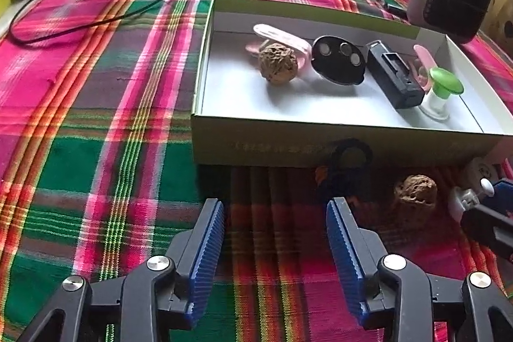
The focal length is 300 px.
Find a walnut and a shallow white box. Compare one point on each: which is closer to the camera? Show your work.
Walnut: pixel (279, 67), depth ≈ 19.3 cm
Shallow white box: pixel (246, 121), depth ≈ 13.4 cm
Compare the depths: 13.4 < 19.3
Answer: shallow white box
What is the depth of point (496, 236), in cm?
10.6
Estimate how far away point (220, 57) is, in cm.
22.2
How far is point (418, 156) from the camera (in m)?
0.17
